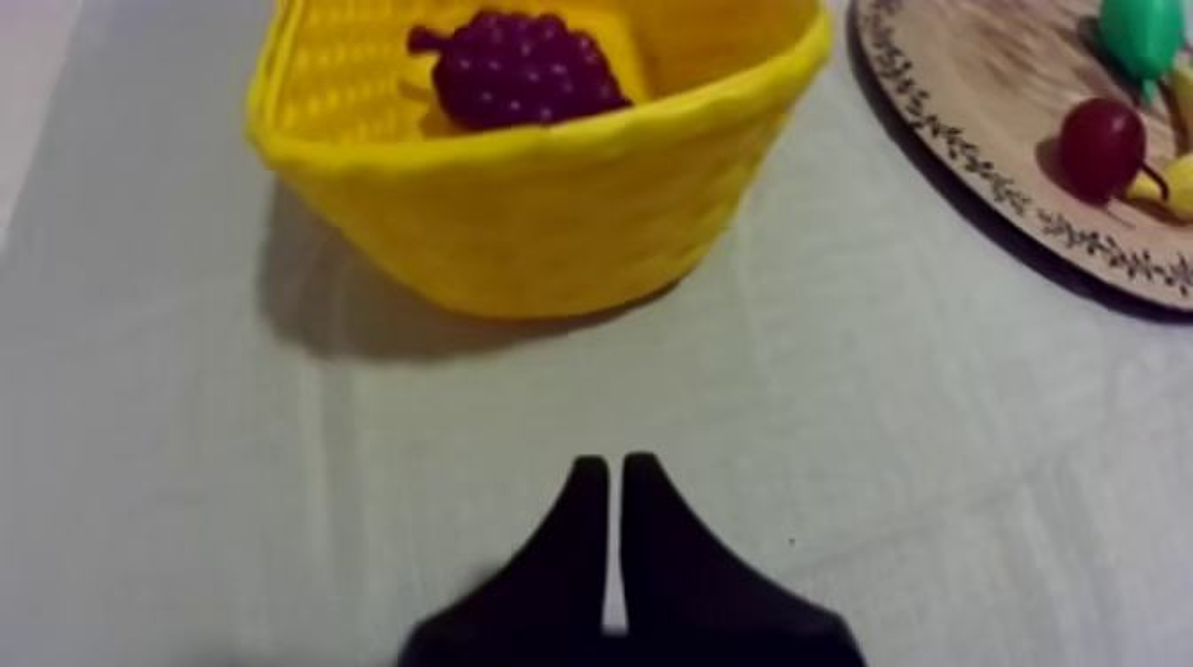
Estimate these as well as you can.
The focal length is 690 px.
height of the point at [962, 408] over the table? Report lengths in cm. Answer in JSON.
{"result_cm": 0.0}
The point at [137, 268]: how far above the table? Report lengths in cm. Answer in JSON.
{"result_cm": 0.0}
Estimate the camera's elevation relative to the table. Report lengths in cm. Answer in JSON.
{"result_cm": 24.3}
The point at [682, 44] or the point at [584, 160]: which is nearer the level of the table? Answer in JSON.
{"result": "point at [682, 44]"}
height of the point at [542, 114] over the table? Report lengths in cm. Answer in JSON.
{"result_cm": 4.1}
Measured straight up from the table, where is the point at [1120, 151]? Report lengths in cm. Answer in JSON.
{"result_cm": 3.9}
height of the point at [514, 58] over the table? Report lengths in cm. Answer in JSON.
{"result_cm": 5.1}
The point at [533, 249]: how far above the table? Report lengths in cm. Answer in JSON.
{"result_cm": 6.6}
